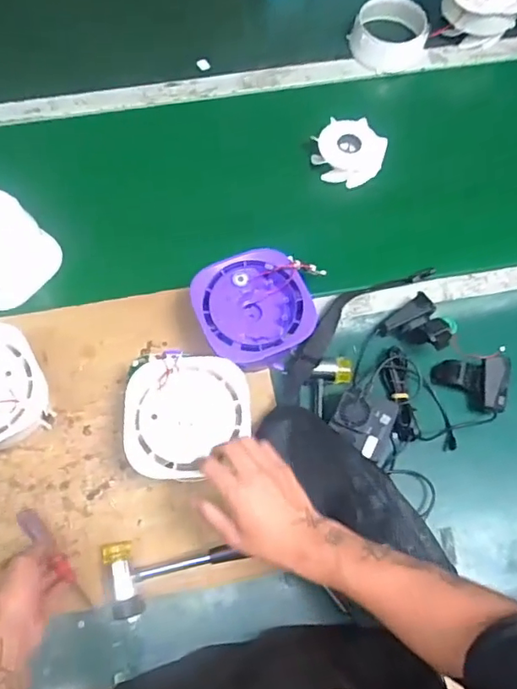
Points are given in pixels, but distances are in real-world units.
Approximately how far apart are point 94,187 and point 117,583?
68.0 cm

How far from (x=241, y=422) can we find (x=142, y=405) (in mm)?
114

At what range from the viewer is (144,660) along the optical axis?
60.6 cm

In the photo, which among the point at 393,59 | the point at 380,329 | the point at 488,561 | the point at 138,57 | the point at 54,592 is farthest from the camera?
the point at 138,57

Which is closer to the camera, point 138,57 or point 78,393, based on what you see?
point 78,393

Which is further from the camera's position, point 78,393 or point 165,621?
point 78,393

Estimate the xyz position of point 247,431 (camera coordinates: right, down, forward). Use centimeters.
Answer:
(-1.2, 9.7, 60.3)

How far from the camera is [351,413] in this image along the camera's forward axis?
659 millimetres

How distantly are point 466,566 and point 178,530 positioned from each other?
353 millimetres

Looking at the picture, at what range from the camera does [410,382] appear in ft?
2.37

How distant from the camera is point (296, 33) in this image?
106.0 cm

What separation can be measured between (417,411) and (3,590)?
1.694 ft

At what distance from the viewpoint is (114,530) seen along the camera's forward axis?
2.135 feet

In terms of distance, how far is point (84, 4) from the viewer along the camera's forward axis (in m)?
1.06

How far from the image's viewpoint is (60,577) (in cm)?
60.2

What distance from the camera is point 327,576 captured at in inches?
17.88

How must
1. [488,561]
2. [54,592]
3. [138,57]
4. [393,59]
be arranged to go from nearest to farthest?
[54,592] → [488,561] → [393,59] → [138,57]

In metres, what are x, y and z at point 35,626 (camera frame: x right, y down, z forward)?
(-0.204, 0.259, 0.484)

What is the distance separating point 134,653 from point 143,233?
70.8cm

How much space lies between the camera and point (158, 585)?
0.63m

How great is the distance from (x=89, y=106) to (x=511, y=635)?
0.94m

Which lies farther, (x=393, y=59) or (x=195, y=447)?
(x=393, y=59)

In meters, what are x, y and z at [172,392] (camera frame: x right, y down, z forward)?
(-0.099, 0.055, 0.621)
